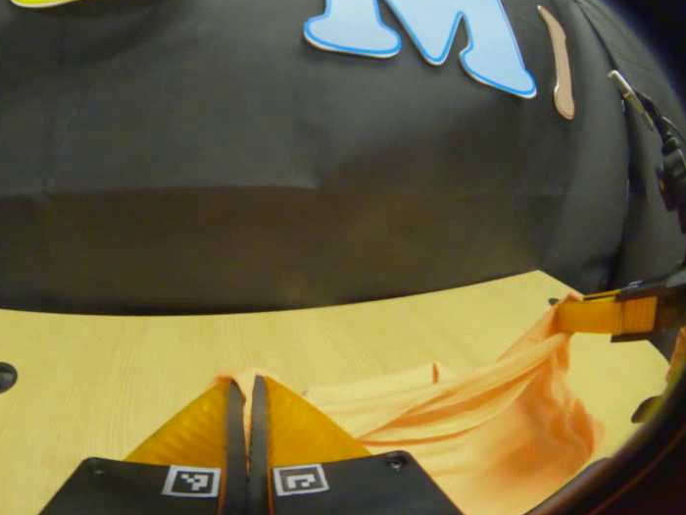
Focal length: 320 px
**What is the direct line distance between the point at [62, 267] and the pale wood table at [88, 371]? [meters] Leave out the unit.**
0.142

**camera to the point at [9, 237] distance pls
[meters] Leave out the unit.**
0.201

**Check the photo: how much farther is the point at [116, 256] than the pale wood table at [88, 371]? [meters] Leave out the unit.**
0.053

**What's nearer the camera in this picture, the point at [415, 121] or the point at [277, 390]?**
point at [277, 390]

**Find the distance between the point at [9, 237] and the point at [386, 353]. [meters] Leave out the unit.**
0.474

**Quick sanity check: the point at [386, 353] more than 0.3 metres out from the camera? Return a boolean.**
True

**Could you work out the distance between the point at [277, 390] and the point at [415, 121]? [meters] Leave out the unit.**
0.362

